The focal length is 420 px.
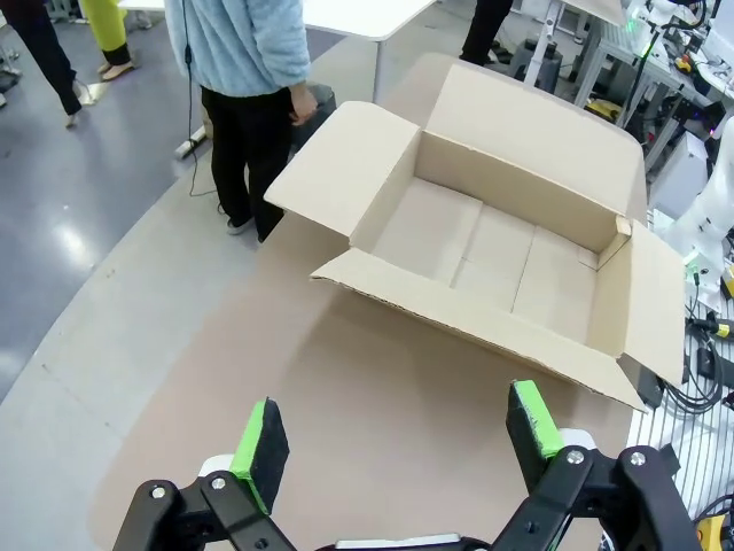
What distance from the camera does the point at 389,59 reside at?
2624mm

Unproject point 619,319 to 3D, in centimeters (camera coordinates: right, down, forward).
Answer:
(32.9, 5.0, 46.5)

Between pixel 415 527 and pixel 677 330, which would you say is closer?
pixel 415 527

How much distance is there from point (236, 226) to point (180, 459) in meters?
1.39

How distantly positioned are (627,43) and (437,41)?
155.7 cm

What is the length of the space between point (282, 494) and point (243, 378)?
149 millimetres

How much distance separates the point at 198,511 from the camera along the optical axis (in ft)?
0.29

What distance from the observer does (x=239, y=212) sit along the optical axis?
1.60 metres

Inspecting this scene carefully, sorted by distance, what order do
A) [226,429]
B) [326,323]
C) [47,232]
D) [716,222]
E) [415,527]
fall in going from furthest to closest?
[47,232] → [716,222] → [326,323] → [226,429] → [415,527]

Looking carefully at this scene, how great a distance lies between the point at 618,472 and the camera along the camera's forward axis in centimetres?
8.4

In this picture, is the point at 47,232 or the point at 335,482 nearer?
the point at 335,482

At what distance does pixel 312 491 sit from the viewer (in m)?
0.42

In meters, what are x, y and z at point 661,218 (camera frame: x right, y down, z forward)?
(0.781, -0.164, 0.891)

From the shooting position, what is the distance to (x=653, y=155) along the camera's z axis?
194.2cm

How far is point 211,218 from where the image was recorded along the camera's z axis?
5.703ft

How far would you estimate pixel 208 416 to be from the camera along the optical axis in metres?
0.46

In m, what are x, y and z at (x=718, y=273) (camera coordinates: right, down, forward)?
(0.864, -0.018, 0.749)

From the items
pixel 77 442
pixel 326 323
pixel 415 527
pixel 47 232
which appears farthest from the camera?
pixel 47 232

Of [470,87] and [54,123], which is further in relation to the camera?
[54,123]

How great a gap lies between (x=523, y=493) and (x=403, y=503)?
0.15m

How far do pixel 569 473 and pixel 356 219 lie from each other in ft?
1.39

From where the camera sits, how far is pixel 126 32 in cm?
279.0

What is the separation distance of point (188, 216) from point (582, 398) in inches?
67.35
